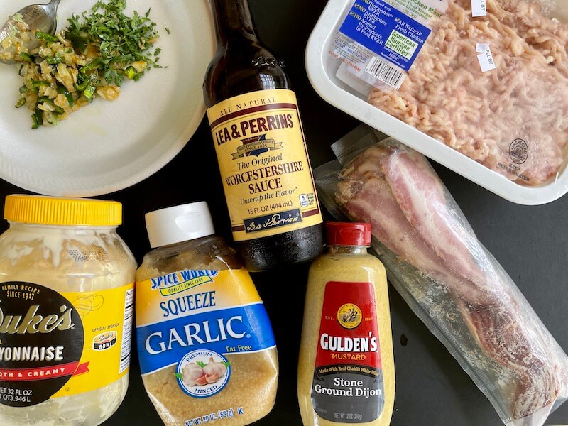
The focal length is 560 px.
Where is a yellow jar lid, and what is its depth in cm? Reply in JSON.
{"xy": [62, 211], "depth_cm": 39.9}
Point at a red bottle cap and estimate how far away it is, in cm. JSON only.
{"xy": [348, 233], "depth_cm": 43.2}
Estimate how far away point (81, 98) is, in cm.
45.4
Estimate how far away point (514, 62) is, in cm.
43.1
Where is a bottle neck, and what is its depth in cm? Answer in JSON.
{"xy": [347, 250], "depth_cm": 44.9}
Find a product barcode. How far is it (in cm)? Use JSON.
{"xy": [385, 72], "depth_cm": 43.0}
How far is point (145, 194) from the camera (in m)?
0.486
